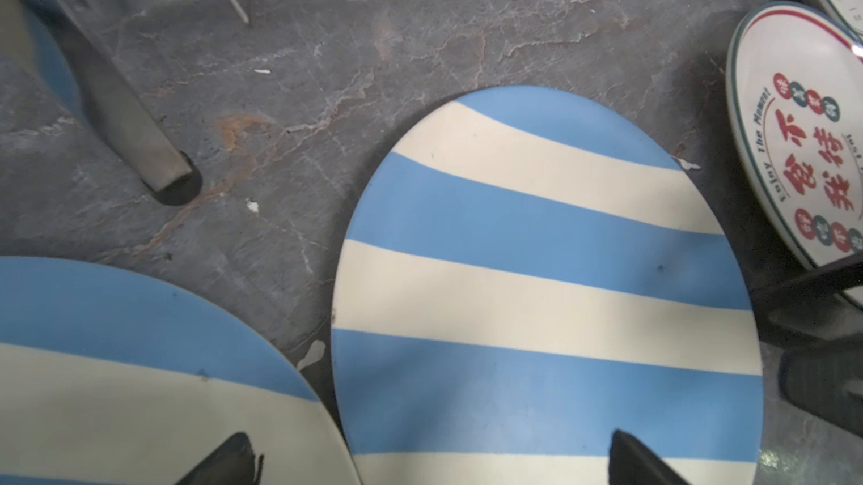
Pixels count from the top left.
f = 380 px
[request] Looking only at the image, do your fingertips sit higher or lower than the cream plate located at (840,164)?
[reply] lower
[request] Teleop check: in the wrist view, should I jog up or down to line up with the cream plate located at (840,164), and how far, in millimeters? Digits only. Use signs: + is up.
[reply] 10
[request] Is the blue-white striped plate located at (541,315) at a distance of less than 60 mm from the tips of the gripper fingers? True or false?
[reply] false
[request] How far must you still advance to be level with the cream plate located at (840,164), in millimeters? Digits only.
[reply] 189
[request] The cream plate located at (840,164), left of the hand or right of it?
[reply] right
